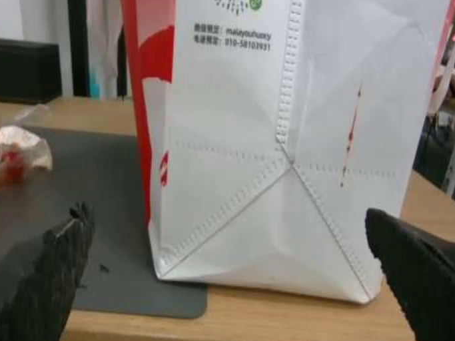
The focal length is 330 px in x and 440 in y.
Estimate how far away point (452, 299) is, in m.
0.082
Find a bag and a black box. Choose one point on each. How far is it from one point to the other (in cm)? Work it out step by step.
Bag: at (283, 88), depth: about 24.5 cm
Black box: at (16, 71), depth: about 72.1 cm
Offset across the image: about 50.8 cm
Depth offset = 72.1 - 24.5 = 47.6 cm
Total distance = sqrt(offset across the image^2 + depth offset^2) = sqrt(50.8^2 + 47.6^2) = 69.6 cm
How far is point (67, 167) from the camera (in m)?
0.483
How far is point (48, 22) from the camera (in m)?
0.941
